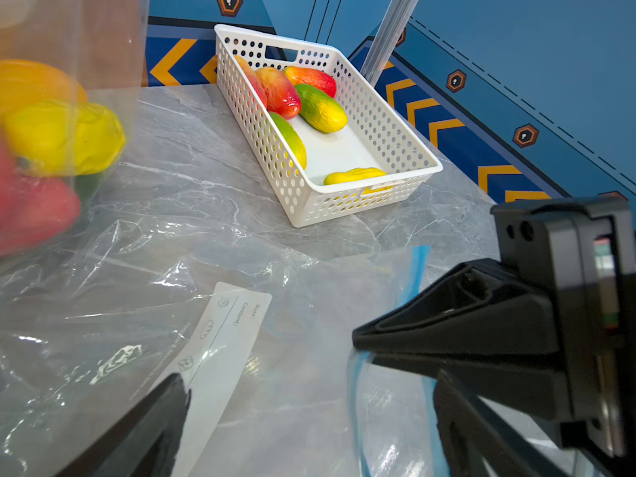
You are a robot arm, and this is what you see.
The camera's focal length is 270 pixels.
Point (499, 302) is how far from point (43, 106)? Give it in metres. That's roughly 0.299 metres.
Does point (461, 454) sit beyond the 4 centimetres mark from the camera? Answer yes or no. Yes.
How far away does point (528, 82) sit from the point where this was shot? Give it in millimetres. About 566 millimetres.
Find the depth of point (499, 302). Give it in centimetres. About 11.5 centimetres from the camera.
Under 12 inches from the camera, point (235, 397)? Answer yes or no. Yes.
